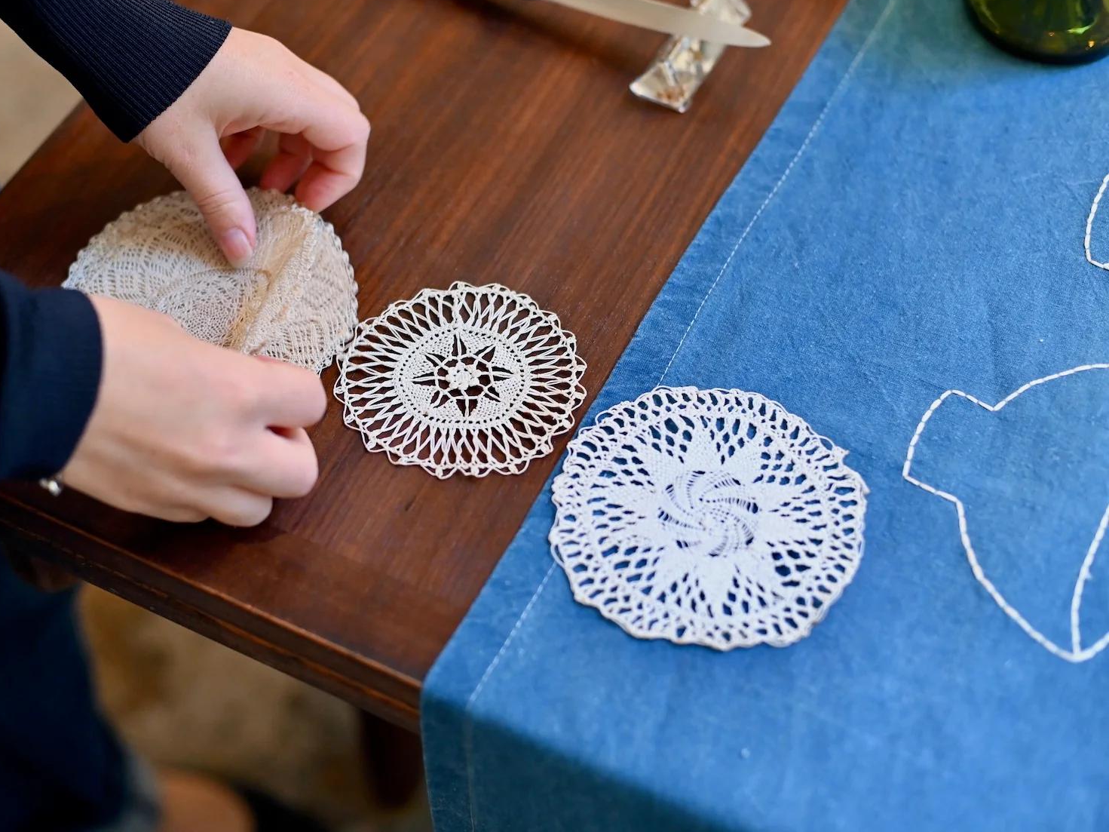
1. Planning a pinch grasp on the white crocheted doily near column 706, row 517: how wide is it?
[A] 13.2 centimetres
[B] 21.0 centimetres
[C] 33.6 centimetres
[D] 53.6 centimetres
A
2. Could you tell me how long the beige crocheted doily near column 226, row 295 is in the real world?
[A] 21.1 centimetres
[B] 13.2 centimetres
B
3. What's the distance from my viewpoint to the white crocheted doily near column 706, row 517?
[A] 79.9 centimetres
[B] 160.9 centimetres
A
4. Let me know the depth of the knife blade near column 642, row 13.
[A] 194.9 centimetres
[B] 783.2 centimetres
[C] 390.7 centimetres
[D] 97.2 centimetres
D
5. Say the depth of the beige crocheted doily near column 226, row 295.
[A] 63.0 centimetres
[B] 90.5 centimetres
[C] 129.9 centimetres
B
